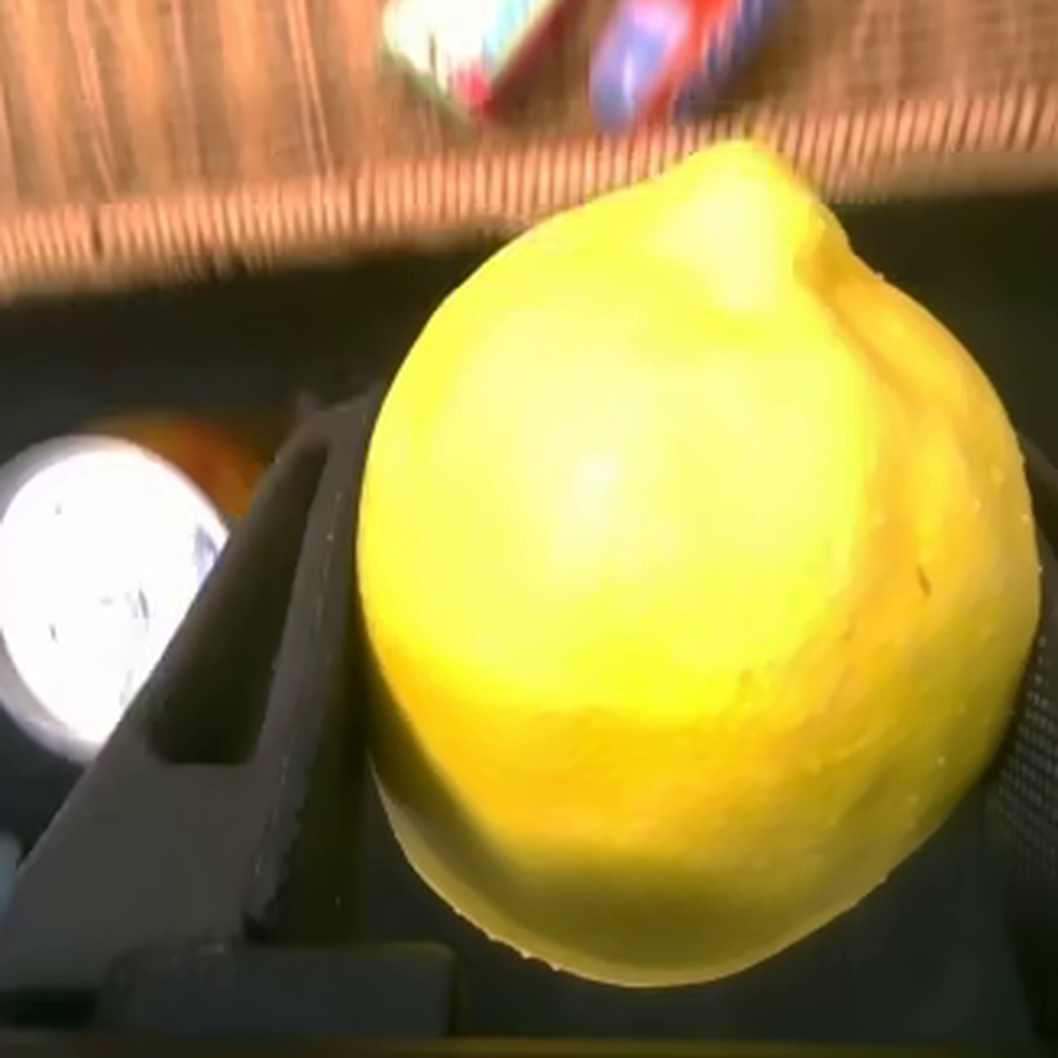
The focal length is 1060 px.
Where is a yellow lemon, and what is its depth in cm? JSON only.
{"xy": [697, 551], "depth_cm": 7.9}
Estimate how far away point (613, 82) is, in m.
0.225
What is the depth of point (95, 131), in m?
0.270
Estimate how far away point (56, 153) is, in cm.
27.3
